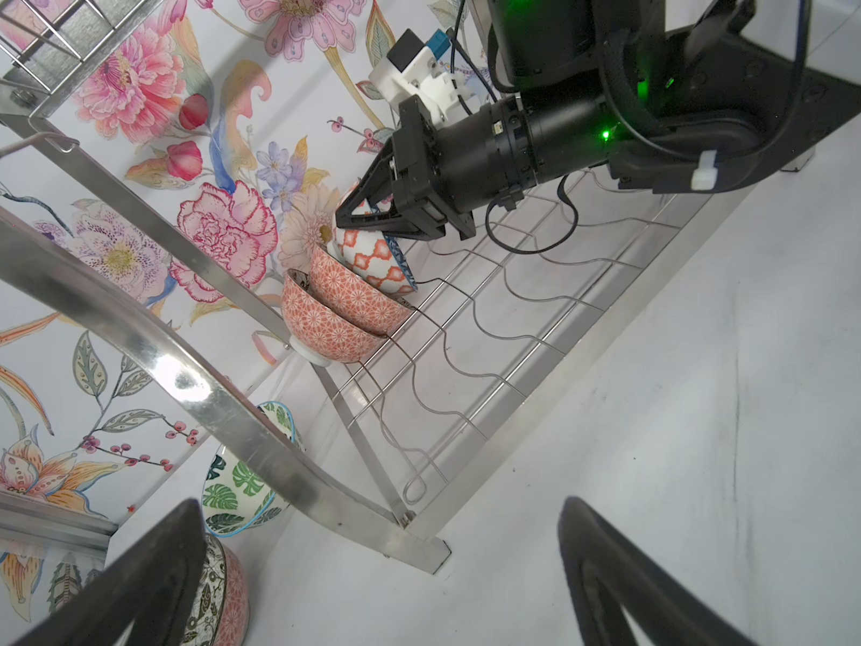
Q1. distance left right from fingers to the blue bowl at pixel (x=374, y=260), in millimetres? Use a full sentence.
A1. The lateral offset of the blue bowl at pixel (x=374, y=260) from the gripper fingertips is 7 mm left.

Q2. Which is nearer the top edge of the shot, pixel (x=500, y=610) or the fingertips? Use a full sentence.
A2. The fingertips are closer to the top edge than pixel (x=500, y=610).

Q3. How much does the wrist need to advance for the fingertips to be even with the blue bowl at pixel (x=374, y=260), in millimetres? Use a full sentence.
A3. Ignoring sideways offset, the blue bowl at pixel (x=374, y=260) is ahead of the fingertips along the gripper's axis by 234 mm.

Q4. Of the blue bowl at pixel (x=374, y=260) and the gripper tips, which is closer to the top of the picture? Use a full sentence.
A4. The blue bowl at pixel (x=374, y=260) is closer to the top edge than the gripper tips.

